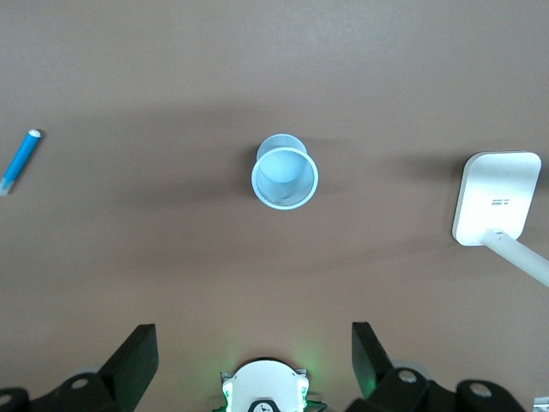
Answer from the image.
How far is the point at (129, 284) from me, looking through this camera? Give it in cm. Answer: 62.6 centimeters.
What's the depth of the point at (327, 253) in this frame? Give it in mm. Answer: 612 millimeters.
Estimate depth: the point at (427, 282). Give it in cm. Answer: 64.3 centimeters.
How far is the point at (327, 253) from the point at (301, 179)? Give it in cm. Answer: 16.7 centimeters.
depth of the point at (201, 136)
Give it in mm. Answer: 522 millimeters.
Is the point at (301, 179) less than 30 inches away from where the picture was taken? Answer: Yes.
